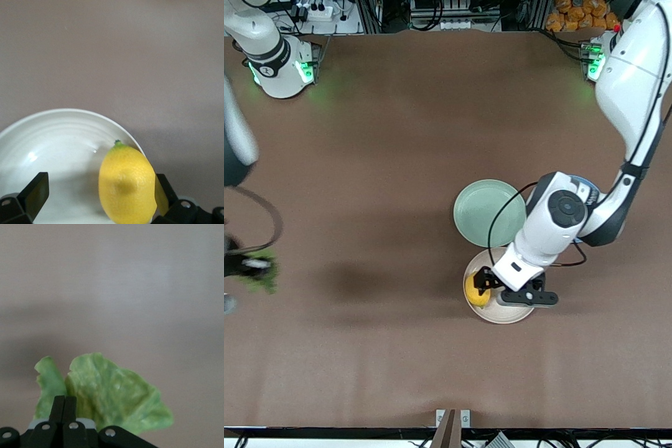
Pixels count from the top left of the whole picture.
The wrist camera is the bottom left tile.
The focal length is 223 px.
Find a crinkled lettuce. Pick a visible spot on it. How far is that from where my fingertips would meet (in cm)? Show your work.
Where the fingertips would meet: at (65, 407), depth ≈ 16.4 cm
Crinkled lettuce: at (116, 397), depth ≈ 16.3 cm
Ahead = object depth − fingertip depth = 16.3 − 16.4 = -0.1 cm
Right of the fingertips ≈ 3.7 cm
Down from the fingertips ≈ -0.7 cm
Distance = √(ahead² + right² + down²) = √((-0.1)² + 3.7² + (-0.7)²) = 3.8 cm
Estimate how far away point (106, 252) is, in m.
0.417
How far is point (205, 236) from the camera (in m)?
0.411
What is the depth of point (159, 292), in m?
0.424
